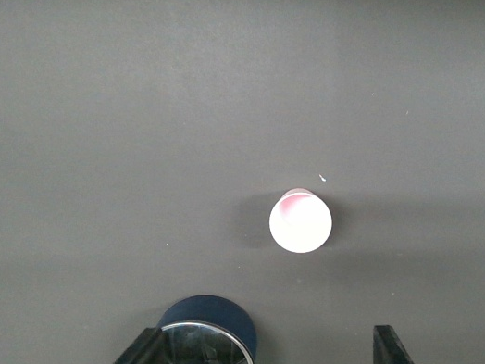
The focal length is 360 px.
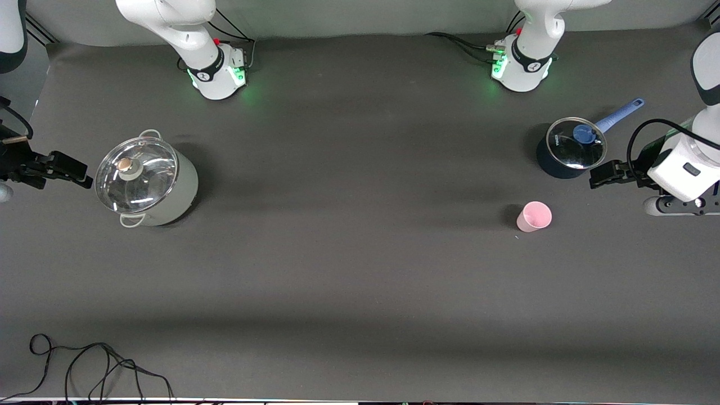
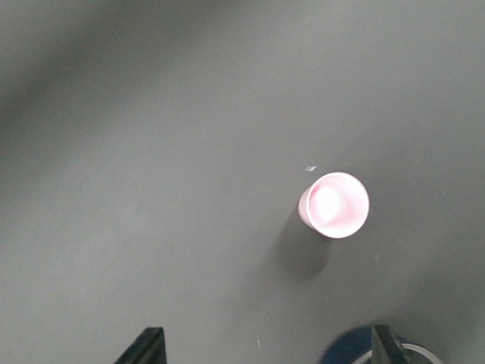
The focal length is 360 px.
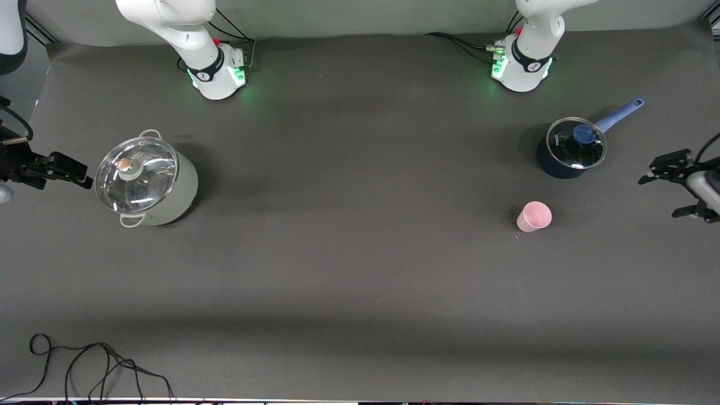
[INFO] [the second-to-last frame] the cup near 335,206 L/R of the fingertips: right
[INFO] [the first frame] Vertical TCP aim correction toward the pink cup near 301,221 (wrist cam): up
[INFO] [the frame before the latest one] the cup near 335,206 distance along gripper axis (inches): 11.9
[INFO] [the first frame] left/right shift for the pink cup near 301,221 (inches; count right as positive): 0.8
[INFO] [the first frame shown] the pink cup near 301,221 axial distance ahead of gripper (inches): 12.5
